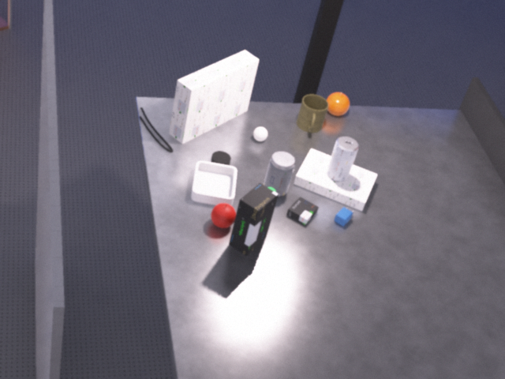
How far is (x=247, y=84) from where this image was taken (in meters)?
2.62

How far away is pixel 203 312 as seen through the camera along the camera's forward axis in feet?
6.80

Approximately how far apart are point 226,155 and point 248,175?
9.1cm

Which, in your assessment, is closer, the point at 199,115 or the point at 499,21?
the point at 199,115

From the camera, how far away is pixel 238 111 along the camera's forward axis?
2.67m

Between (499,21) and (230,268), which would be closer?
(230,268)

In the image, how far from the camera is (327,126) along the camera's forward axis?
8.969 ft

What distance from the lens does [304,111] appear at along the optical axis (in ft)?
8.72

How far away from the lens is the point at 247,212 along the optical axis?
7.077ft

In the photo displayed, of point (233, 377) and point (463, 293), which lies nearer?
point (233, 377)

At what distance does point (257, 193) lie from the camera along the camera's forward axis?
7.152ft

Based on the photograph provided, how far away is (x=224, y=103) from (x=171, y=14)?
6.847 ft

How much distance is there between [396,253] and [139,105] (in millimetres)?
904

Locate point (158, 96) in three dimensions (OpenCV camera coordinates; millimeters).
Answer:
(-434, -431, 3971)

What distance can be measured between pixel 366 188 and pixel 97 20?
7.644ft

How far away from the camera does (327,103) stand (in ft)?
8.77

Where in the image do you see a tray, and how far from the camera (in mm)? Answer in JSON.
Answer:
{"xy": [214, 183], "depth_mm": 2423}

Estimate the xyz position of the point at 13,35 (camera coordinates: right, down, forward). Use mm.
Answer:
(-1149, -742, 4114)
